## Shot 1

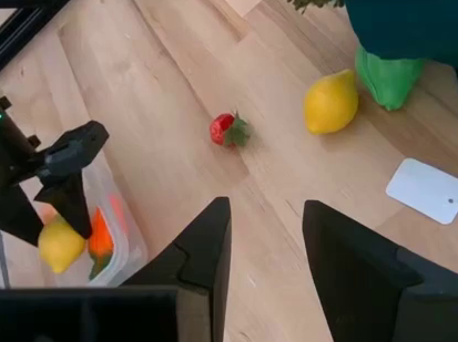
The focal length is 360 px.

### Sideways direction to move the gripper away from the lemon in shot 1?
left

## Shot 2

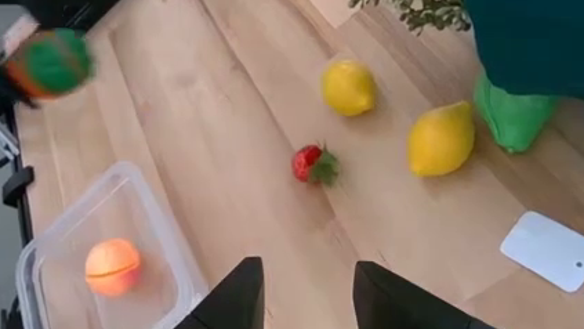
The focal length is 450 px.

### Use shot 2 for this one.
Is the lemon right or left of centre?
right

